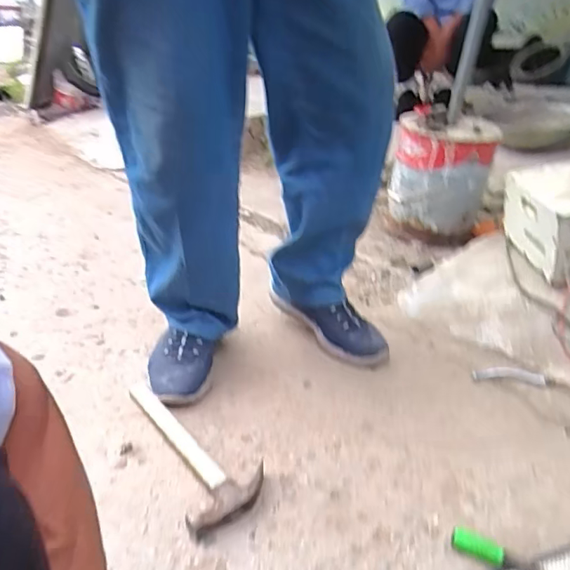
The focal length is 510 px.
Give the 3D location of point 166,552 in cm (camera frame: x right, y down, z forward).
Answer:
(-13.9, 31.5, 59.6)

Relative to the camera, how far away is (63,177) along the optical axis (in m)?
2.519

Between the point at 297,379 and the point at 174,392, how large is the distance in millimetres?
221

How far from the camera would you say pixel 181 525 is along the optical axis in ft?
2.083

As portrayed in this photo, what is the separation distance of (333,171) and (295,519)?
51.7 cm

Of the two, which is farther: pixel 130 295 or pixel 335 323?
pixel 130 295

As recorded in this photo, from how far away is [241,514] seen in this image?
2.093 feet

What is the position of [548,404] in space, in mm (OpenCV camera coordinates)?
(440, 200, 847)

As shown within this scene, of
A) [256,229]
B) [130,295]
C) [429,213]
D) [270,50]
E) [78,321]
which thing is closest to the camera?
[270,50]

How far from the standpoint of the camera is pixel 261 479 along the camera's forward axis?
2.203 ft

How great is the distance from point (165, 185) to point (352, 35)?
14.25 inches

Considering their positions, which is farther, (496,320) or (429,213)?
(429,213)

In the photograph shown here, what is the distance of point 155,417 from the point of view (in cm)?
81.7

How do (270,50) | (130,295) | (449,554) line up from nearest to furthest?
(449,554)
(270,50)
(130,295)

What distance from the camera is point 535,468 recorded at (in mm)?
715

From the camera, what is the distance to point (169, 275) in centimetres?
85.3

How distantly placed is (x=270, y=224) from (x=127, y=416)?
42.89 inches

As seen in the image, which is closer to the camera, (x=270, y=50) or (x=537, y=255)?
(x=270, y=50)

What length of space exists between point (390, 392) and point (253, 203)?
4.262 feet

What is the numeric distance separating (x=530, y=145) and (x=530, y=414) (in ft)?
4.071

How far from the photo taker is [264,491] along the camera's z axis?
0.681m

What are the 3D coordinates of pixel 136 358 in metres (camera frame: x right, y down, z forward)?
(-0.287, 0.142, 0.981)

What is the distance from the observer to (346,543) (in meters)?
0.609
